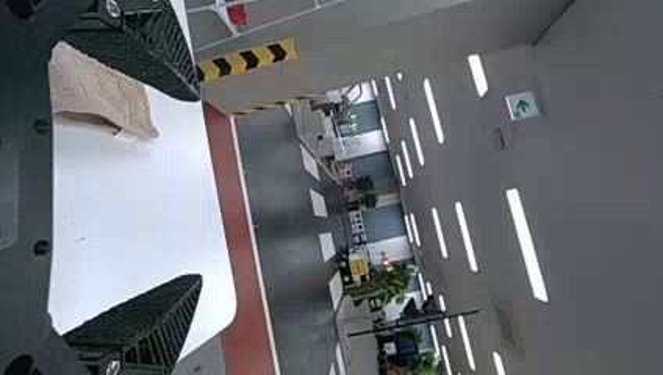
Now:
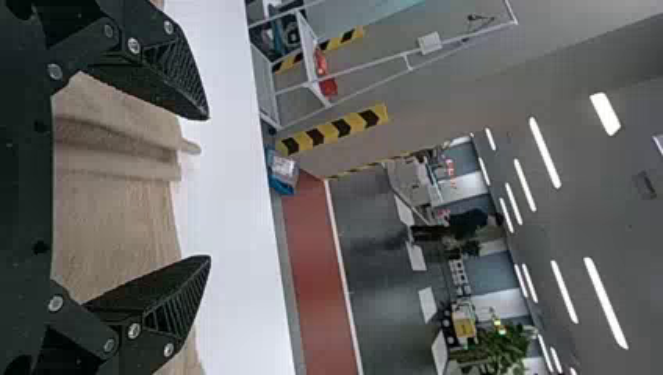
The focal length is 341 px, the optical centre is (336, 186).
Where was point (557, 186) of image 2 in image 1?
[441, 142]
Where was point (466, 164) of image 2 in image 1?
[370, 122]
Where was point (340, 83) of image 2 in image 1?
[248, 12]
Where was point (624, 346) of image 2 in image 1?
[475, 269]
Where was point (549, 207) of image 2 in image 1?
[433, 160]
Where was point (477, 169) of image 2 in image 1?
[379, 127]
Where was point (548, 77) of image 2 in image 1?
[433, 33]
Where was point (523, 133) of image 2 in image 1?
[418, 94]
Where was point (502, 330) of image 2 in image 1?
[389, 267]
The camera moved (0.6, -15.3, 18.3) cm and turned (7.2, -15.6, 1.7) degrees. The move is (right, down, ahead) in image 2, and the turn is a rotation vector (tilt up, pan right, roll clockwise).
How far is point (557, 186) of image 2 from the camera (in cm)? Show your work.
In image 1: (441, 142)
Lens distortion: small
With the camera's turn undone = (441, 142) rotated by (-7.2, 15.6, -1.7) degrees = (552, 177)
Shift in y = 177 - 186 = -9 px, too small to triangulate
Depth by eye ≈ 568.1 cm
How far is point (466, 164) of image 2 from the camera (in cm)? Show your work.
In image 1: (370, 122)
Lens distortion: small
With the camera's turn undone = (370, 122) rotated by (-7.2, 15.6, -1.7) degrees = (466, 161)
Shift in y = 161 - 164 = -3 px, too small to triangulate
Depth by eye ≈ 1439.2 cm
